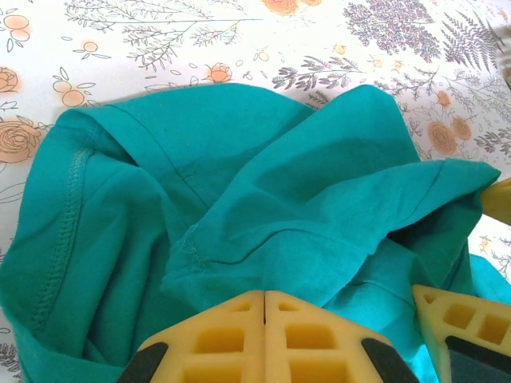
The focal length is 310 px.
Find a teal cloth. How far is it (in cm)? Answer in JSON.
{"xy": [172, 203], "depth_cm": 17.0}
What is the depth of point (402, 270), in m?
0.139
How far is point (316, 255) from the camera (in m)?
0.122
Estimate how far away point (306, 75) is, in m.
0.278
